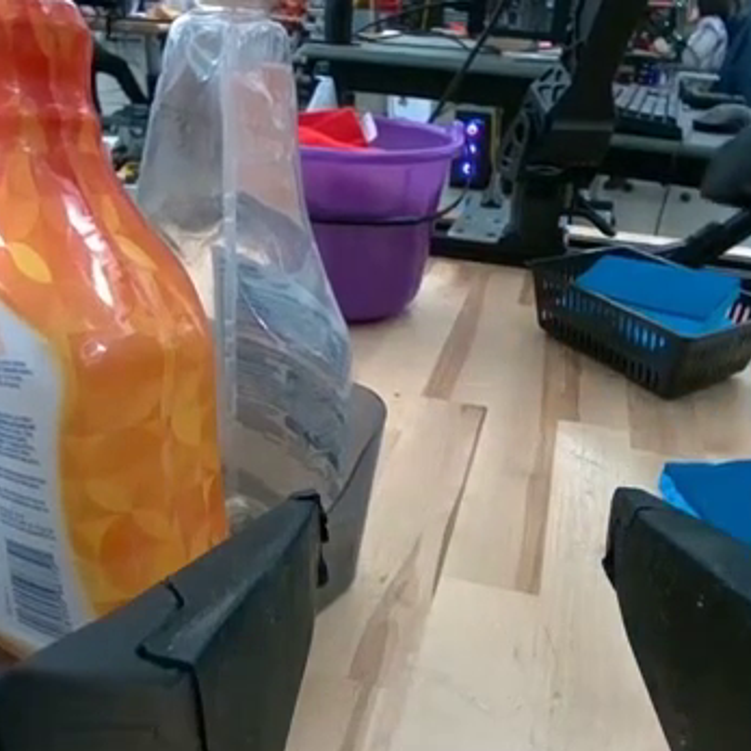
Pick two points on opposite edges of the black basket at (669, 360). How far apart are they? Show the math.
Physical size ≈ 16.1 cm
Opposite edges: (535, 278), (747, 360)
Size in pixels = √((747 − 535)² + (360 − 278)²) = 227 px
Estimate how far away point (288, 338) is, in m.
0.240
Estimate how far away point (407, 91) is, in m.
1.130
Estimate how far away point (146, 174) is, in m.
0.246
